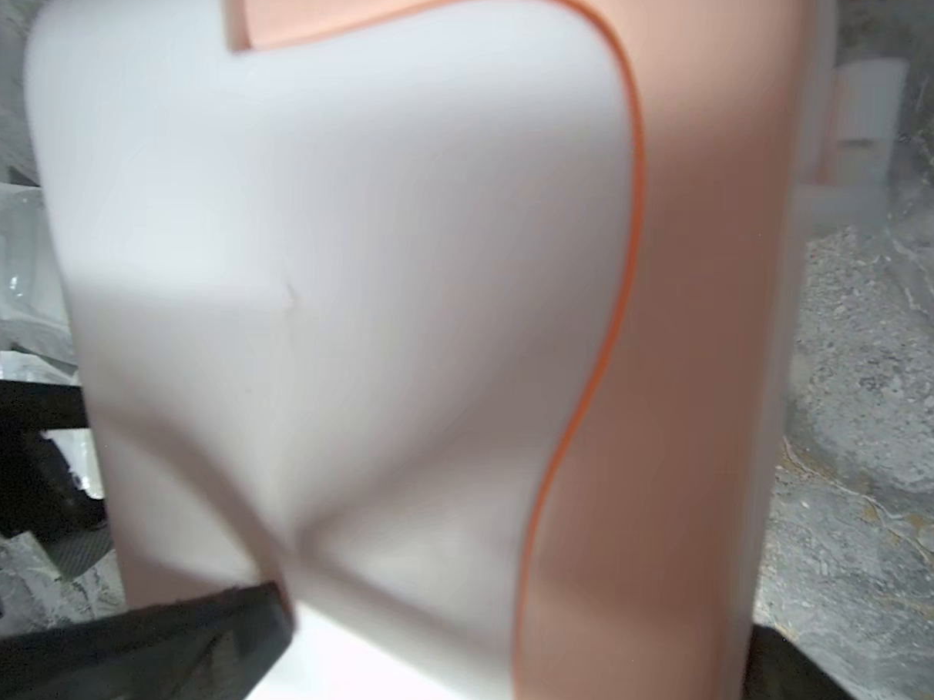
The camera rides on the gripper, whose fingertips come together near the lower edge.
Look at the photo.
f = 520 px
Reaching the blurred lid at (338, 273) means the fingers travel 0.9 in left, 2.6 in up and 0.5 in forward.
